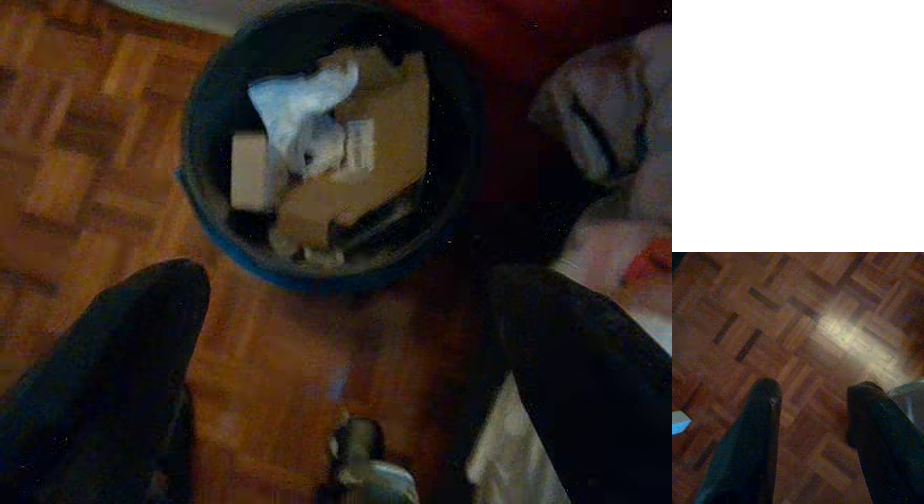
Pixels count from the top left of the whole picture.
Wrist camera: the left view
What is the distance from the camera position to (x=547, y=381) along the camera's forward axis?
3.15 inches

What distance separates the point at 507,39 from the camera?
0.380m

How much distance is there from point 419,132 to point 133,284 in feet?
1.391

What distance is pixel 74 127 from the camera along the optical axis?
74.9 centimetres

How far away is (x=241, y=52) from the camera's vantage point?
0.443m

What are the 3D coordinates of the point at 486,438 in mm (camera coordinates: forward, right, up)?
(414, 150, -189)

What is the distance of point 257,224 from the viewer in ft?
1.730

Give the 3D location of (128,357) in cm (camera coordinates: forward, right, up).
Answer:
(6.6, -3.2, -1.7)

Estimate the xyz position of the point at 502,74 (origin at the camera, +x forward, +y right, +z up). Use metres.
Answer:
(0.424, 0.171, 0.174)

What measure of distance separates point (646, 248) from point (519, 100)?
0.275m

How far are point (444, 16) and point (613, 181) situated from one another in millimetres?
207

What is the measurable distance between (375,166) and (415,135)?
70 millimetres

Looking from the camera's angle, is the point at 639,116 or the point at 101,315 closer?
the point at 101,315

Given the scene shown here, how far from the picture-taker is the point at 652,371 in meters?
0.060

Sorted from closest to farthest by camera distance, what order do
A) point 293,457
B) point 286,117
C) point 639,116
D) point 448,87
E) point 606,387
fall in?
point 606,387
point 639,116
point 448,87
point 286,117
point 293,457

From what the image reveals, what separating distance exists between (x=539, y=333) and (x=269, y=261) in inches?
12.88

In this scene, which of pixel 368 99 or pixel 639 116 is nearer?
pixel 639 116

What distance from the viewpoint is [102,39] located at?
2.556ft

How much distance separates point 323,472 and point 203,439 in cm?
18.2

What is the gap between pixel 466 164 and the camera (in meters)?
0.392

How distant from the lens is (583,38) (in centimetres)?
35.1

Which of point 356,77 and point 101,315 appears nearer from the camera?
point 101,315

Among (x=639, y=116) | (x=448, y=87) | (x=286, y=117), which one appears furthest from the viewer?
(x=286, y=117)
